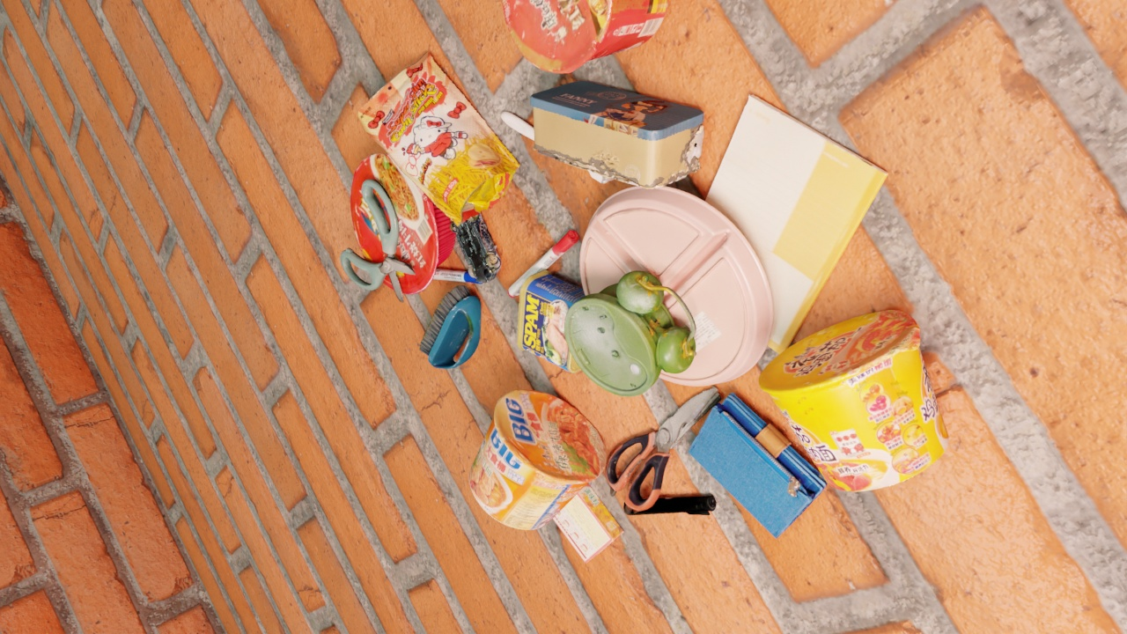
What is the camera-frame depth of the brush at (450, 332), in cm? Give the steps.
Opposite edges: (473, 294), (435, 367)
Actual span across the view: about 11.3 cm
Span in pixels = sqrt((473 - 435)^2 + (367 - 294)^2) = 82 px
Focal length: about 810 px
Distance from the camera = focal length * actual span / span in pixels = 810 * 11.3 / 82 = 111.6 cm
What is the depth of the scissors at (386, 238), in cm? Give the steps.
Opposite edges: (371, 179), (371, 291)
Actual span across the view: about 15.3 cm
Span in pixels = 291 - 179 = 112 px
Distance from the camera = focal length * actual span / span in pixels = 810 * 15.3 / 112 = 110.7 cm
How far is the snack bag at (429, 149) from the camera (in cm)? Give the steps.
Opposite edges: (389, 82), (491, 205)
Actual span across the view: about 19.7 cm
Span in pixels = sqrt((491 - 389)^2 + (205 - 82)^2) = 160 px
Distance from the camera = focal length * actual span / span in pixels = 810 * 19.7 / 160 = 99.7 cm
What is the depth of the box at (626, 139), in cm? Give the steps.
Opposite edges: (530, 105), (702, 148)
Actual span across the view: about 17.7 cm
Span in pixels = sqrt((702 - 530)^2 + (148 - 105)^2) = 177 px
Distance from the camera = focal length * actual span / span in pixels = 810 * 17.7 / 177 = 81.0 cm
